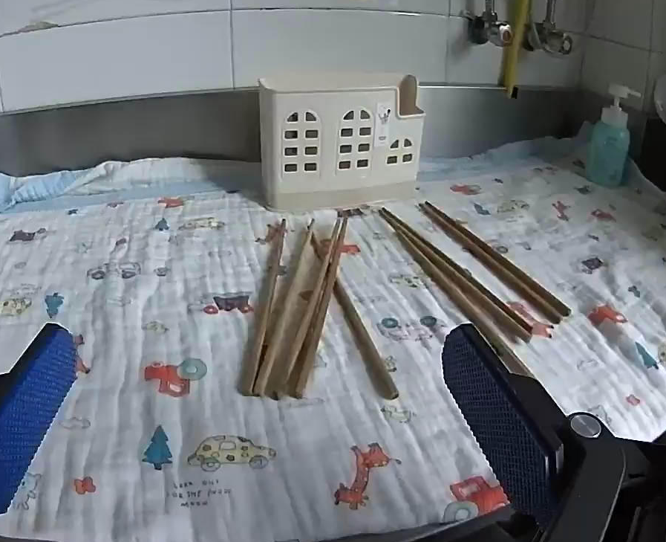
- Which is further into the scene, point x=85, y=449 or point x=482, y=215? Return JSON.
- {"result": "point x=482, y=215"}
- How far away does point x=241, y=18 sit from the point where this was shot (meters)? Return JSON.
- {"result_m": 0.520}
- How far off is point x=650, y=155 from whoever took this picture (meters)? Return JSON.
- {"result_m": 0.605}
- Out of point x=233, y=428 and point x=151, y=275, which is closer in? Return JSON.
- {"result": "point x=233, y=428"}
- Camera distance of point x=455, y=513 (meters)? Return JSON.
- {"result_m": 0.227}
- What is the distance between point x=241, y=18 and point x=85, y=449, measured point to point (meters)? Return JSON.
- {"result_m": 0.525}
